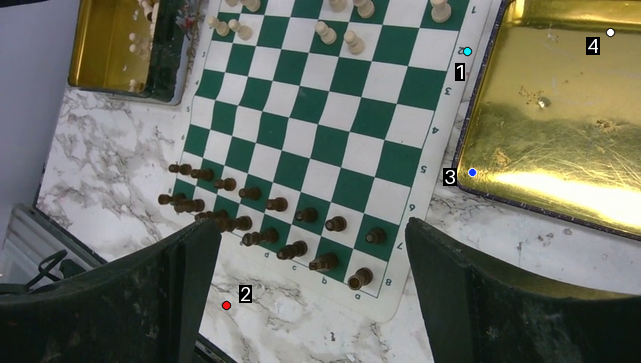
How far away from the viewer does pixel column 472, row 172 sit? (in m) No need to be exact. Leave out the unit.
0.28
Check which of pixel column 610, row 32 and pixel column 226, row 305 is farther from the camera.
pixel column 226, row 305
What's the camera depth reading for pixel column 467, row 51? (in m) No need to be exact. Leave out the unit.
0.29
